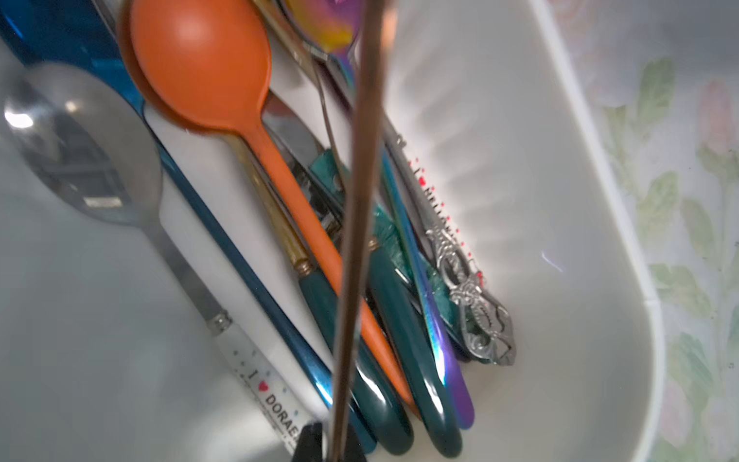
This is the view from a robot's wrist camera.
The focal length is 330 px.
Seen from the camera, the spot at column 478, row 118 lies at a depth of 13.1 centimeters.
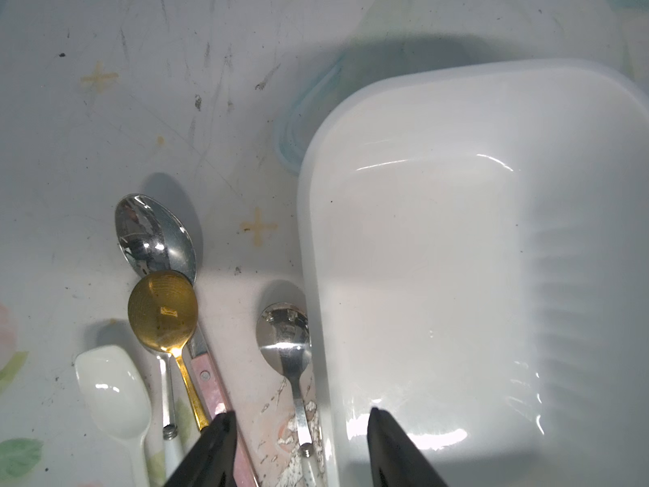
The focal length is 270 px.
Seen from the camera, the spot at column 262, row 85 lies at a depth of 17.8 centimeters.
